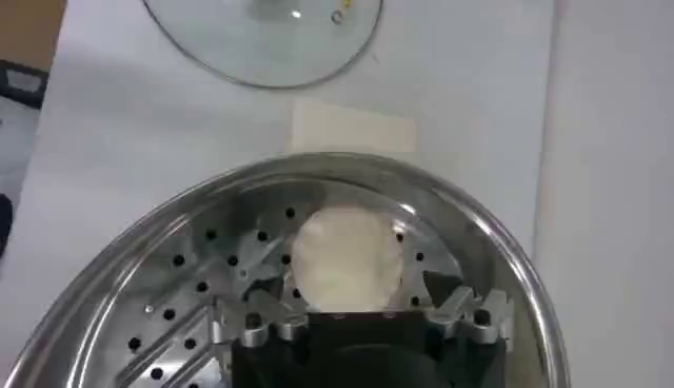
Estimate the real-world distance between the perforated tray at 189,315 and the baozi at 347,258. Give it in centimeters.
10.7 cm

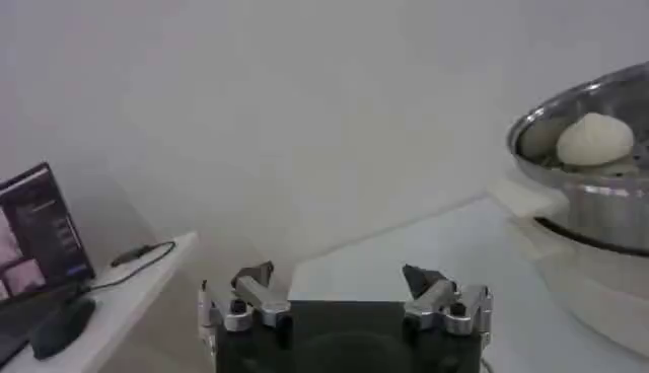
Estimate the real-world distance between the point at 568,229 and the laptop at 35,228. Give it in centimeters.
92.9 cm

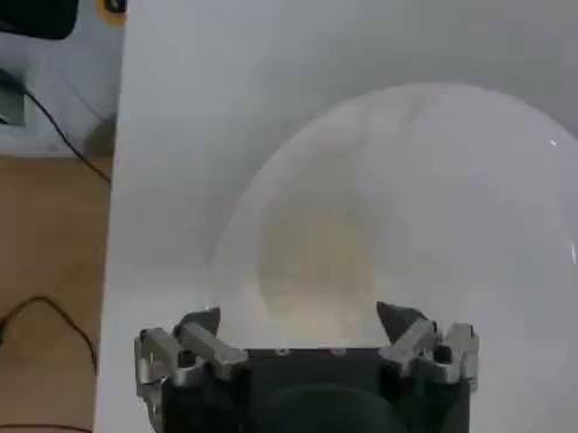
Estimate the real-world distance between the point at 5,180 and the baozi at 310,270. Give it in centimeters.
101.5 cm

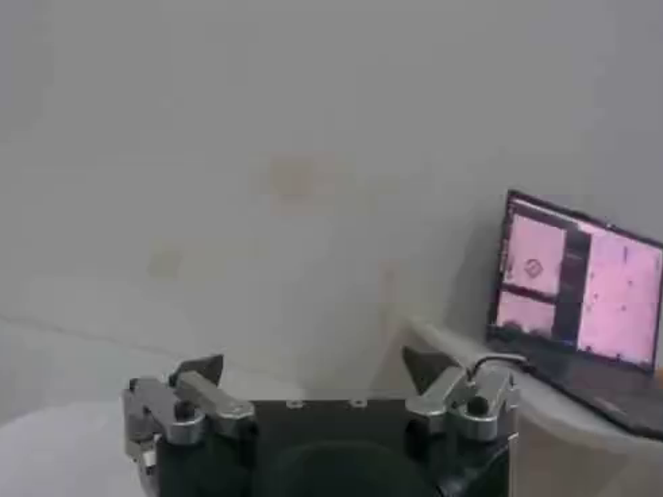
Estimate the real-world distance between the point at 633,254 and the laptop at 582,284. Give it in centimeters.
13.4 cm

